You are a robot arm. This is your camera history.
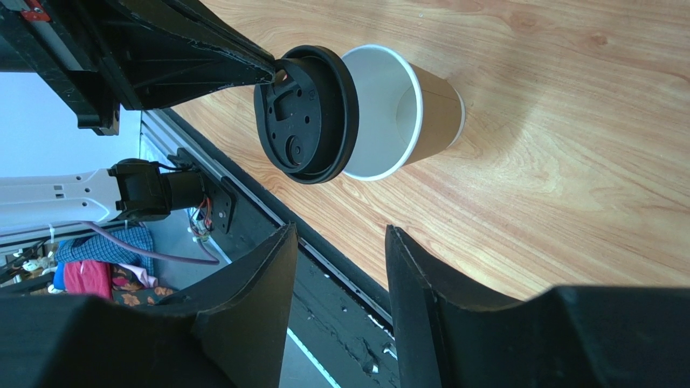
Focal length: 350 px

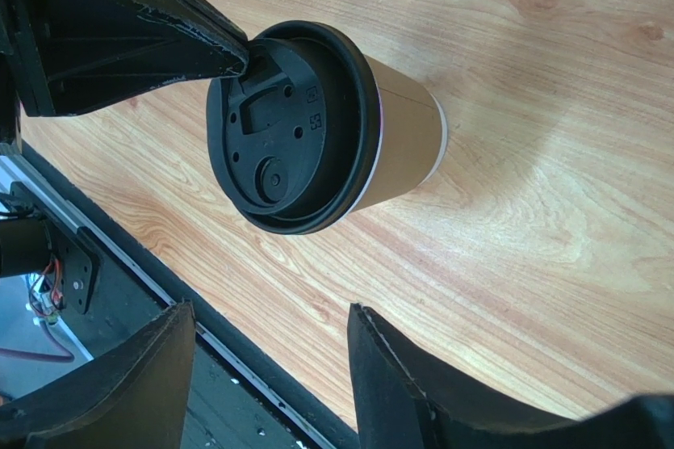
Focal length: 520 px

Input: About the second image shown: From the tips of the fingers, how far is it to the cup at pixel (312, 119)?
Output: around 8.6 centimeters
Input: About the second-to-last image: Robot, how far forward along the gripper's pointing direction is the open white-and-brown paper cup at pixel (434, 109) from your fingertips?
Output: around 10.0 centimeters
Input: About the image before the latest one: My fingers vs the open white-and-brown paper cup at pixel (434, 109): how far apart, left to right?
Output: 6.0 centimeters right
